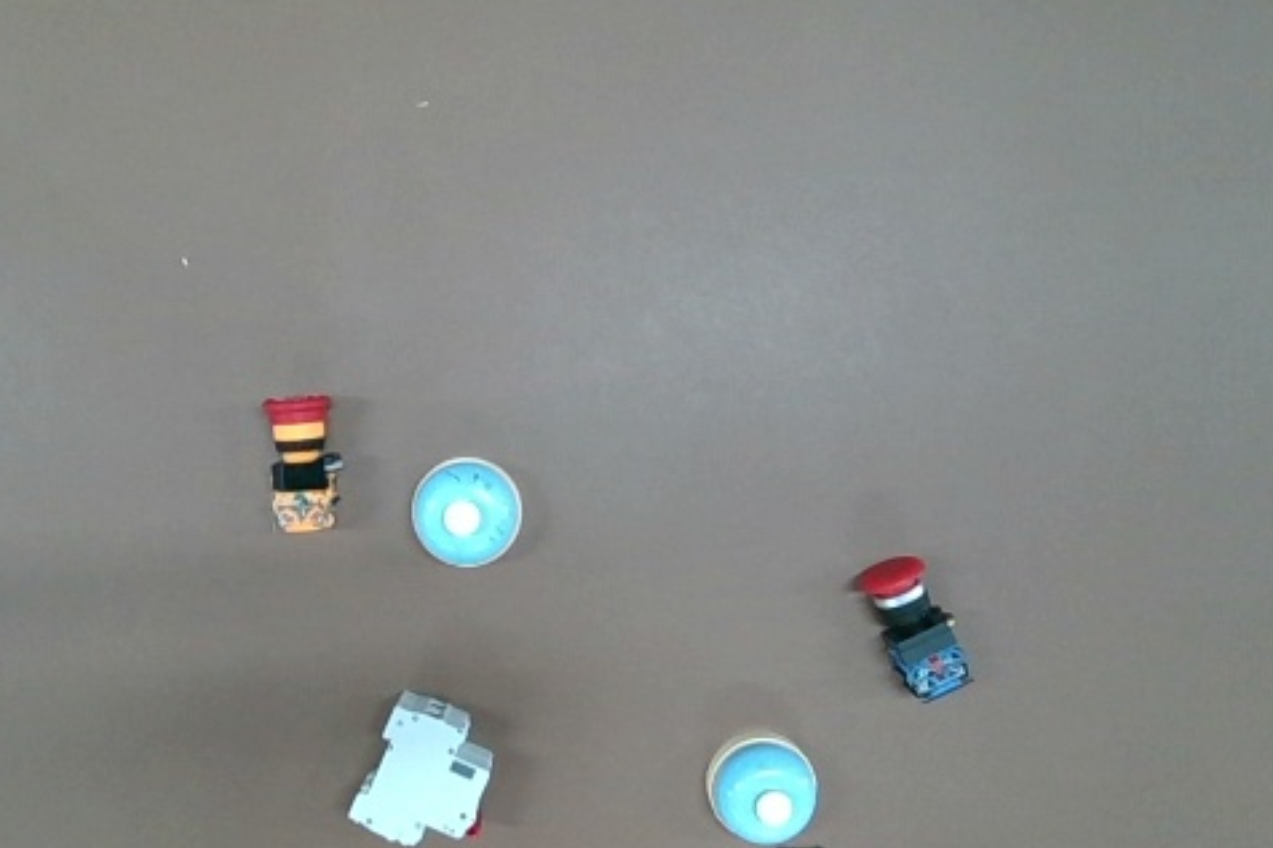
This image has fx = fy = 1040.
If this photo were rotated a quarter turn anticlockwise, which part would the white breaker end up in, top or bottom?
Answer: bottom
From which side should air be blown at the white breaker to move it toward the photo's middle, right or left?
Answer: left
